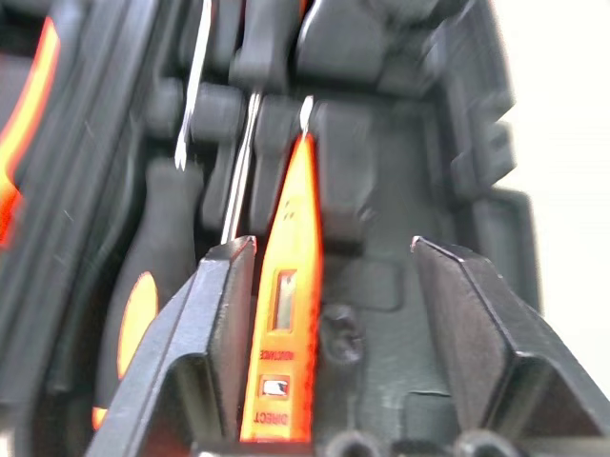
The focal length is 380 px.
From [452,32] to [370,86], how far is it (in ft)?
0.15

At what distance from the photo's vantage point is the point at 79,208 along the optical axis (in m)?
0.11

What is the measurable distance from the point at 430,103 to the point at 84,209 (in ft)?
0.44

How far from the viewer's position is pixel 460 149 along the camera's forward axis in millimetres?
137

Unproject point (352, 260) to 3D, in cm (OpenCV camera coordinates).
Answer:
(1.7, 1.0, 13.1)

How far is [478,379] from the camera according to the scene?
0.255 feet

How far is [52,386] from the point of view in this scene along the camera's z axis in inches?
3.85

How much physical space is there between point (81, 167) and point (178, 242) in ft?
0.13

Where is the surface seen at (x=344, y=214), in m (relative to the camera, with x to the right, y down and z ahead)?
(0.014, -0.006, 0.127)

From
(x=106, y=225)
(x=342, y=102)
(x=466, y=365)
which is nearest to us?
(x=466, y=365)

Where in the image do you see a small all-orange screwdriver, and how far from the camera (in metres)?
(285,324), 0.098 metres

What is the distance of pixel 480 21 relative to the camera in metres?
0.16

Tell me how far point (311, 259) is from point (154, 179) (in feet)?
0.19

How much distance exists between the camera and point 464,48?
6.18 inches

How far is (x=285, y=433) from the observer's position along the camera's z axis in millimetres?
87

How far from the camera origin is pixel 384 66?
160 millimetres

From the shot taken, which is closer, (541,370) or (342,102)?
(541,370)

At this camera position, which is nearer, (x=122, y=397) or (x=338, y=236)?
(x=122, y=397)
